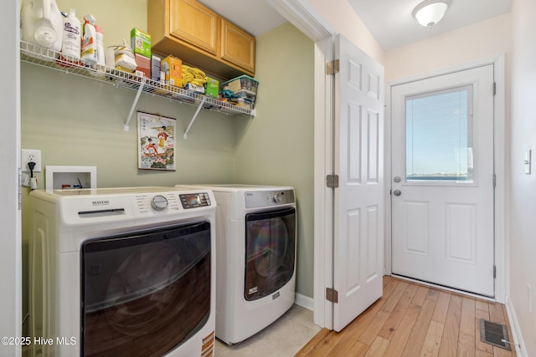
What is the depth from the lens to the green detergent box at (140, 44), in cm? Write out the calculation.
Opposite edges: (132, 28), (150, 58)
True size parallel to the image plane ≈ 21.9 cm
Size in the image = sqrt((150 - 132)^2 + (58 - 28)^2) = 35 px
Focal length ≈ 250 px
Distance from the camera = focal length * true size / size in the image = 250 * 21.9 / 35 = 156.4 cm
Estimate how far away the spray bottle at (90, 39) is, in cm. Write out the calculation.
Opposite edges: (89, 14), (89, 63)
True size parallel to the image plane ≈ 26.4 cm
Size in the image = 63 - 14 = 49 px
Distance from the camera = focal length * true size / size in the image = 250 * 26.4 / 49 = 134.7 cm
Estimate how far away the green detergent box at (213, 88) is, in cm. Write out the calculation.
Opposite edges: (212, 78), (212, 97)
True size parallel to the image plane ≈ 16.0 cm
Size in the image = 97 - 78 = 19 px
Distance from the camera = focal length * true size / size in the image = 250 * 16.0 / 19 = 210.5 cm
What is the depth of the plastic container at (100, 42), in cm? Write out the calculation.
Opposite edges: (98, 25), (101, 66)
True size parallel to the image plane ≈ 22.9 cm
Size in the image = sqrt((101 - 98)^2 + (66 - 25)^2) = 41 px
Distance from the camera = focal length * true size / size in the image = 250 * 22.9 / 41 = 139.6 cm
